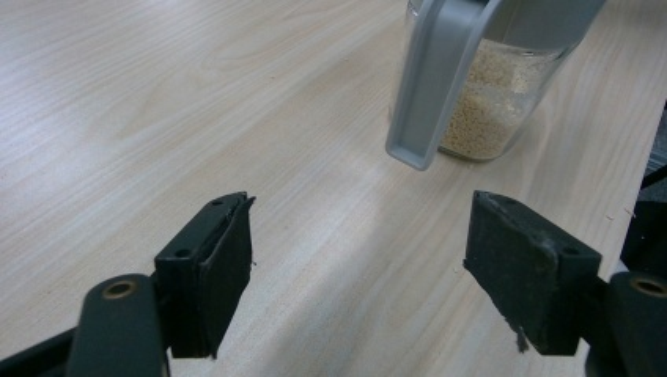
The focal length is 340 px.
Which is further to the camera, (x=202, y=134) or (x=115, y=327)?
(x=202, y=134)

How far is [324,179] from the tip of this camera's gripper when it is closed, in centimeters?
6.8

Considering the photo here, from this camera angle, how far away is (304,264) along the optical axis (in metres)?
0.15

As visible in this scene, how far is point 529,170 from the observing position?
0.19 metres

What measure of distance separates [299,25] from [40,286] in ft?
0.76

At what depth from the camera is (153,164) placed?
0.18 m

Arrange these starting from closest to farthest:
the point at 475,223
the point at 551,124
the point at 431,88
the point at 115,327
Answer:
the point at 115,327, the point at 475,223, the point at 431,88, the point at 551,124

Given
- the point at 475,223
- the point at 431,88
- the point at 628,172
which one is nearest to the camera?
the point at 475,223

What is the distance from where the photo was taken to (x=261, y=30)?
0.26 meters

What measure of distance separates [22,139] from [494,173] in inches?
10.29

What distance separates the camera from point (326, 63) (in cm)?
23.8

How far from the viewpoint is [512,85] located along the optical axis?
14.7cm

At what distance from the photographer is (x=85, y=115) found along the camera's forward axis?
20.2cm

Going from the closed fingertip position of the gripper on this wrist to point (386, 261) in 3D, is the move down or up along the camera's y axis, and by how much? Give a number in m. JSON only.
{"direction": "down", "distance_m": 0.025}

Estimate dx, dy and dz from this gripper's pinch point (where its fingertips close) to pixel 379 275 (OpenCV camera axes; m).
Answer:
(0.011, 0.031, 0.036)

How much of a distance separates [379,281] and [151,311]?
10.4 cm

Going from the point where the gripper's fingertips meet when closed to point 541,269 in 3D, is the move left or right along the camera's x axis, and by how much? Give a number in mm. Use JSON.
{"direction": "right", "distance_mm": 33}

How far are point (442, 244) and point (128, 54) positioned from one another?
24.5 centimetres

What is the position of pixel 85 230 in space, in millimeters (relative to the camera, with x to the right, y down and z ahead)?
(-116, 19, 158)

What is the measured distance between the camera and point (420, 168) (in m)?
0.15

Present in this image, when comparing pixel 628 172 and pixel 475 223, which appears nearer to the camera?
pixel 475 223

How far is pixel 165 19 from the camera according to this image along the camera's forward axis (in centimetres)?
26.9

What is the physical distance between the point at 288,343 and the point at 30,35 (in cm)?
29.5

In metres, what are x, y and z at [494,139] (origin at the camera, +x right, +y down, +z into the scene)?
(0.081, -0.025, 0.172)

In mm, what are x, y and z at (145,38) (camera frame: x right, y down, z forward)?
(-140, -112, 252)
